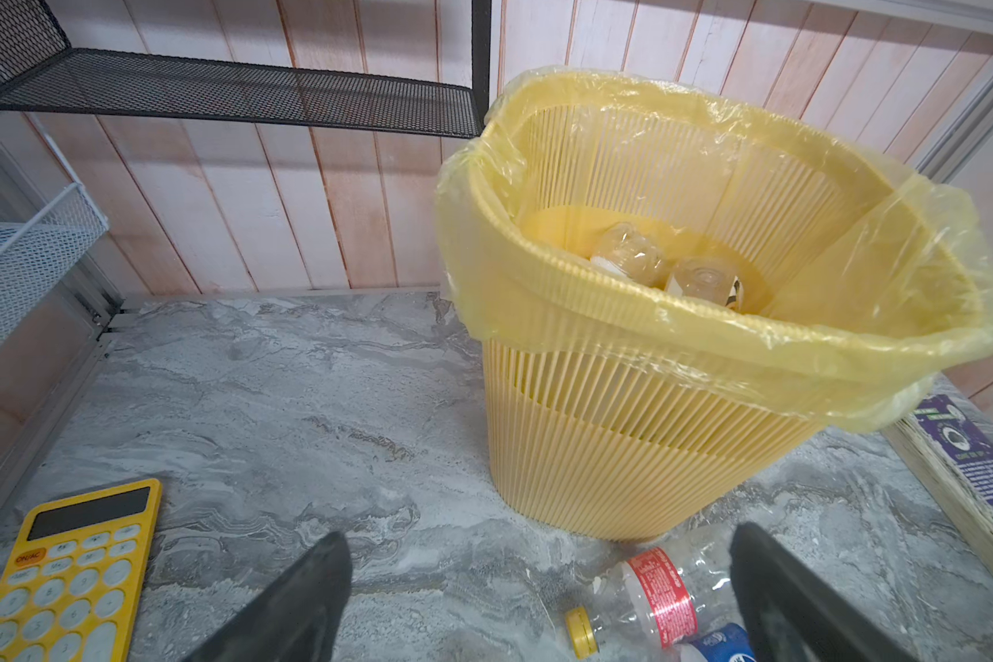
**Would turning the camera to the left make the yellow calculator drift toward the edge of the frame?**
No.

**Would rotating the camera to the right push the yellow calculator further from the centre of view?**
Yes.

